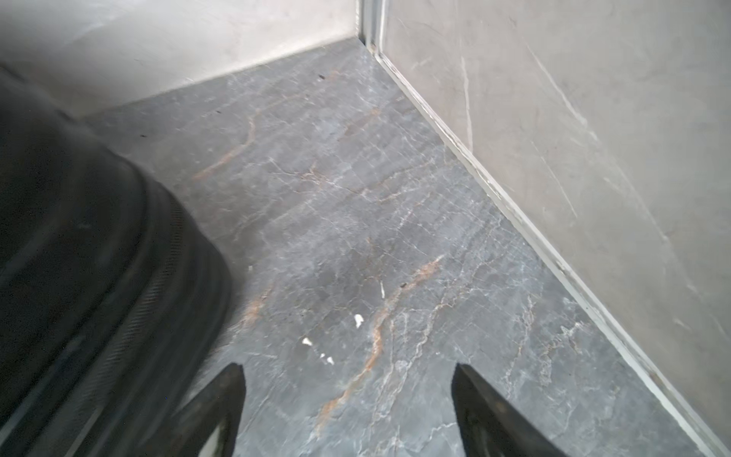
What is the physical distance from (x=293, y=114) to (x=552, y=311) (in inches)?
13.89

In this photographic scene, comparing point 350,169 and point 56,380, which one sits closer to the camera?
point 56,380

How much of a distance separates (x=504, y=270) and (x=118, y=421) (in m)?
0.30

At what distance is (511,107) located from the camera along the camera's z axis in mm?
278

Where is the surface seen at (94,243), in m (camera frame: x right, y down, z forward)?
(-0.112, 0.006, 0.110)

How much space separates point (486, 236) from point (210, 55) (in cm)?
44.4

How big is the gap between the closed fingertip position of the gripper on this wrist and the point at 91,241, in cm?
12.2

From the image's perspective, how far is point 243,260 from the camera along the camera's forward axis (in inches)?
9.90

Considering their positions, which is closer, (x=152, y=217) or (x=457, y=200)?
(x=152, y=217)

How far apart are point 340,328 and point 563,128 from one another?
0.877 feet

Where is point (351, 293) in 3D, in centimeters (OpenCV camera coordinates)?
(-0.3, 5.6, 23.7)

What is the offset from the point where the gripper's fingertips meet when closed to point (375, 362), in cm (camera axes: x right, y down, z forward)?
(1.7, 5.3, 11.6)

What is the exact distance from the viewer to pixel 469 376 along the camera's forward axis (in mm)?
85

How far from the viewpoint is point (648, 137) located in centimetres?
18.7

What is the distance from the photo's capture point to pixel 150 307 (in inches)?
5.33

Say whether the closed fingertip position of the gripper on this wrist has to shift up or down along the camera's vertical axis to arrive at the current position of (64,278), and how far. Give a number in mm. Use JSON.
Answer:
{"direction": "up", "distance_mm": 32}

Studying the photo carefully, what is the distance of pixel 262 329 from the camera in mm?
223

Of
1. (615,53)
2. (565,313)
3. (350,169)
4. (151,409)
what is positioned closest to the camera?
(151,409)

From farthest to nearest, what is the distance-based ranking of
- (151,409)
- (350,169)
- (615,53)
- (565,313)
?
(350,169) > (565,313) > (615,53) > (151,409)

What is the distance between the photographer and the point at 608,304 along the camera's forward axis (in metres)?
0.25

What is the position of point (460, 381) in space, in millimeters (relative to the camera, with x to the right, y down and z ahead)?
(38, 51, 92)

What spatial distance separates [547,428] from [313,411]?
176 millimetres

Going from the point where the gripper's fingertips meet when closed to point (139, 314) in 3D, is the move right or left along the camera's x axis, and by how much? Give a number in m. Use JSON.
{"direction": "left", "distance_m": 0.111}

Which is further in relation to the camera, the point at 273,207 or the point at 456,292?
the point at 273,207

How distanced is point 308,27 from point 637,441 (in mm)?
573

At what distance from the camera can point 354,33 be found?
0.43m

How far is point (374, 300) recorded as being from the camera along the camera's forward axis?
0.767 ft
